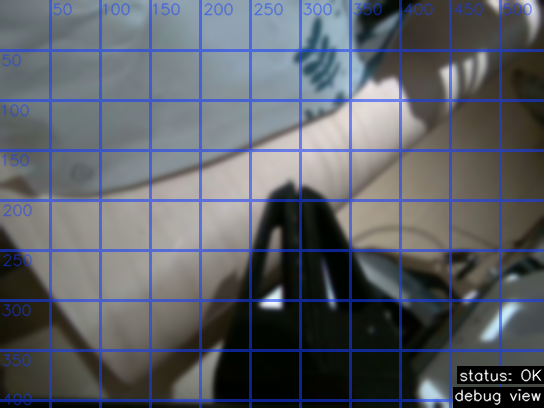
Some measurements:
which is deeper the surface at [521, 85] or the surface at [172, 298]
surface at [521, 85]
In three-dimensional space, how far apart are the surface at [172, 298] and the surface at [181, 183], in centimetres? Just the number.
5.9
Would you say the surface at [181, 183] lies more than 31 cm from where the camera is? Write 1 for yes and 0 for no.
0
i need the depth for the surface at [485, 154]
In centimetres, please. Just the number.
132.3
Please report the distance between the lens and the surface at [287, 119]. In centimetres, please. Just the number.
21.6
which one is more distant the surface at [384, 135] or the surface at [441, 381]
surface at [441, 381]
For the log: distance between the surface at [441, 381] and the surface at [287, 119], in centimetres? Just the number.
29.0
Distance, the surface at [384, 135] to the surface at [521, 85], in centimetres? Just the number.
159.0
